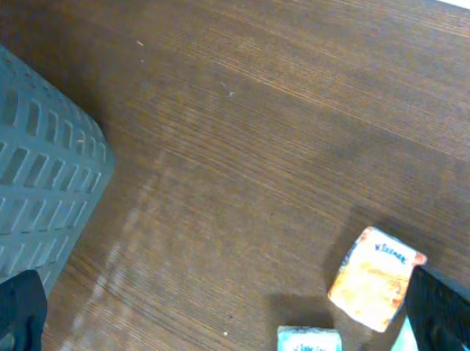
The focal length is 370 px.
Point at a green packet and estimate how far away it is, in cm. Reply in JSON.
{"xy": [307, 343], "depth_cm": 31.3}
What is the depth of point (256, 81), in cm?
39.5
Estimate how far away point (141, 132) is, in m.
0.41
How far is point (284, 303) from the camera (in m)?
0.35
